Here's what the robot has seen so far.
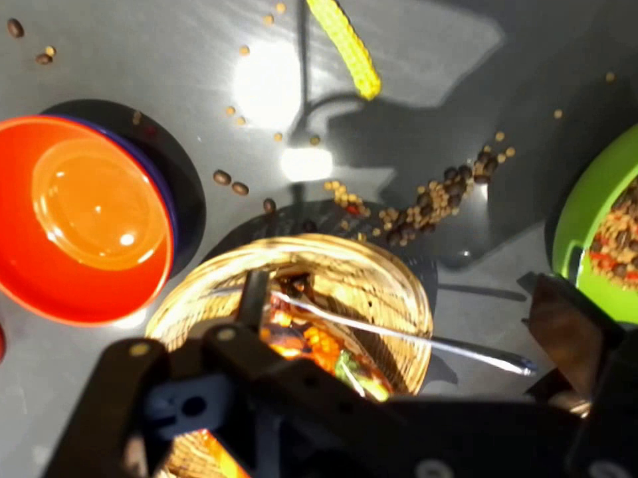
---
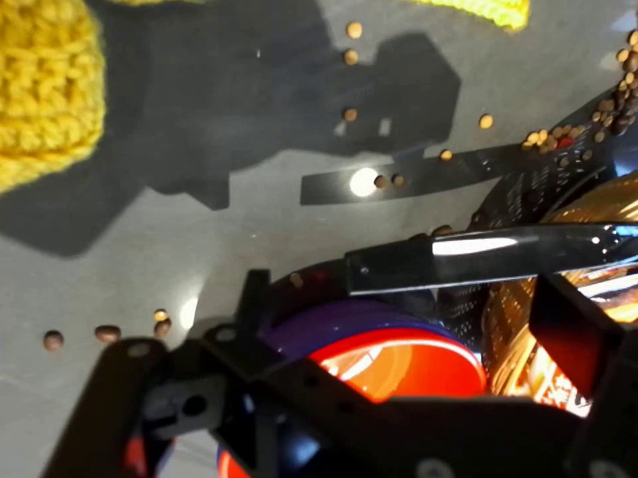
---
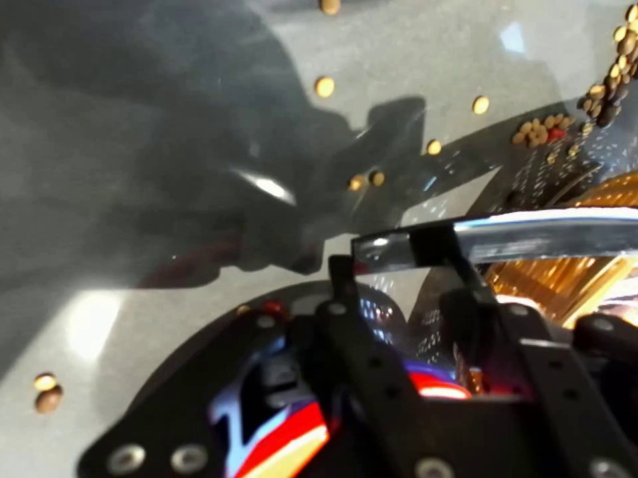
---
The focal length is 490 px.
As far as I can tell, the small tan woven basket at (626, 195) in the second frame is 8.7 inches from the camera.
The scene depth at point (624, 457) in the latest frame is 2.8 inches.
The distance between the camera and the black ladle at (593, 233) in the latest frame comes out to 6.1 inches.
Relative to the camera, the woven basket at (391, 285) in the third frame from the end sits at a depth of 11.3 inches.
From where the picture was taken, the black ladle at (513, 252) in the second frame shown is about 7.2 inches away.
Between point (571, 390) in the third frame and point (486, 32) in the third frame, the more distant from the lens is point (486, 32) in the third frame.
